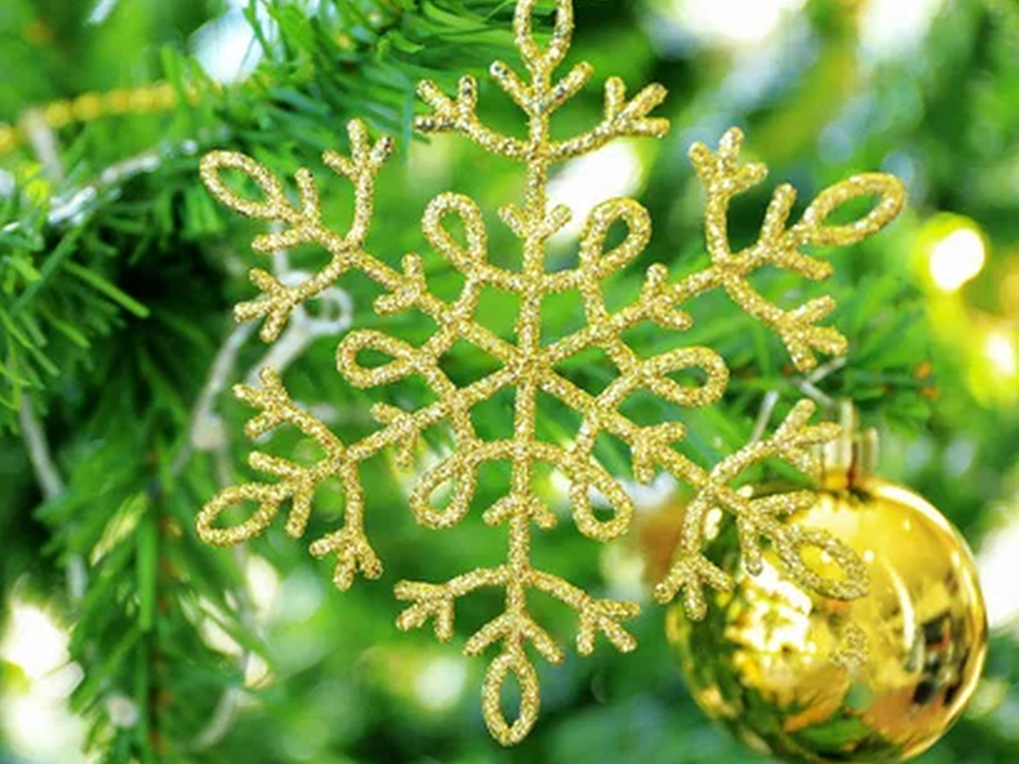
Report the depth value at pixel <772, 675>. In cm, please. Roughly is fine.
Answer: 35 cm.
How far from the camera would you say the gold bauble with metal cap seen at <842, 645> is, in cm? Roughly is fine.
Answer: 35 cm.
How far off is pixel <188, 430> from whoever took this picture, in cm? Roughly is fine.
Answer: 37 cm.
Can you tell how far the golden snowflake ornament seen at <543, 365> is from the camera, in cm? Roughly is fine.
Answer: 33 cm.
